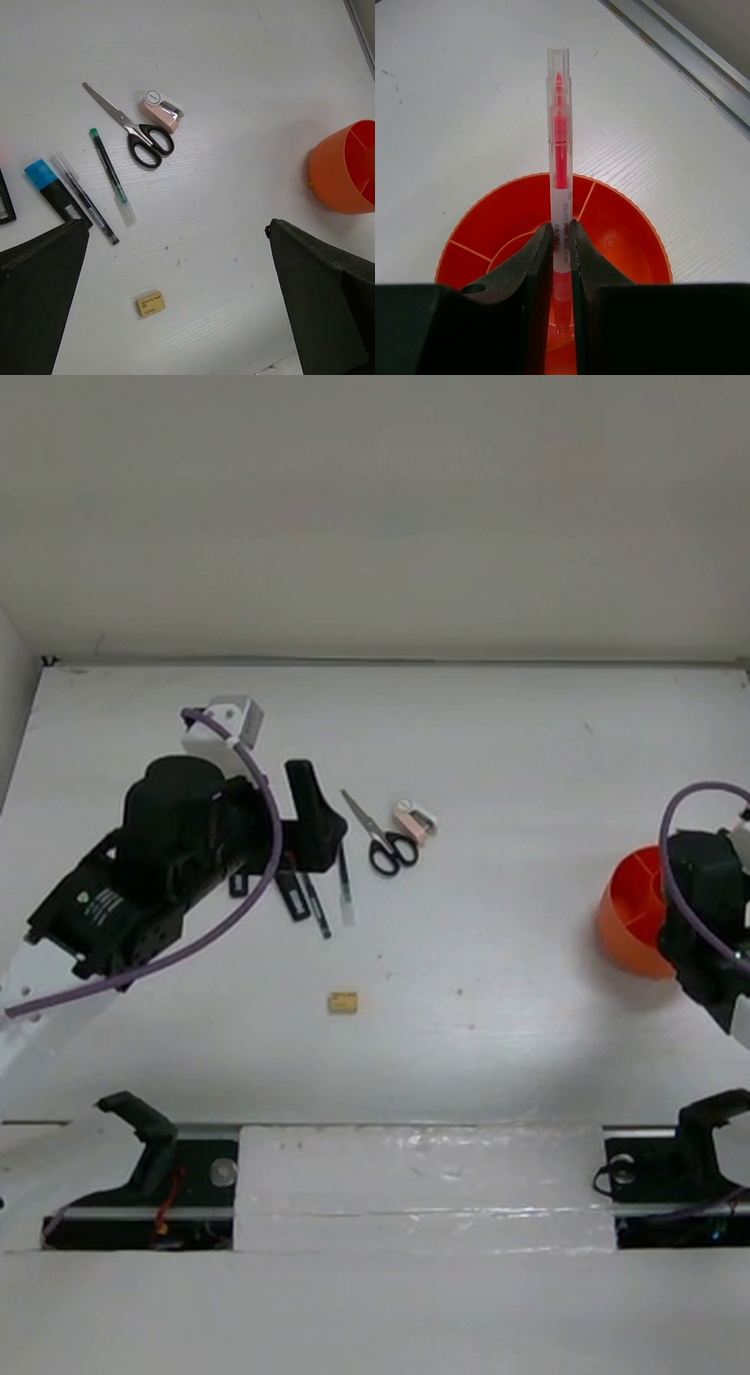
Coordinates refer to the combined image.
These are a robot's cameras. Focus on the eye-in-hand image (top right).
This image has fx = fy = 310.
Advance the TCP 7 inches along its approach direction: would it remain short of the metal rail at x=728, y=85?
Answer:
Yes.
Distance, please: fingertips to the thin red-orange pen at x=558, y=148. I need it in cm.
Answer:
Approximately 4.3 centimetres.
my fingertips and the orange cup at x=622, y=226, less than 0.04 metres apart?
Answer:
No.
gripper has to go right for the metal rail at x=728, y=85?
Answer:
Yes.
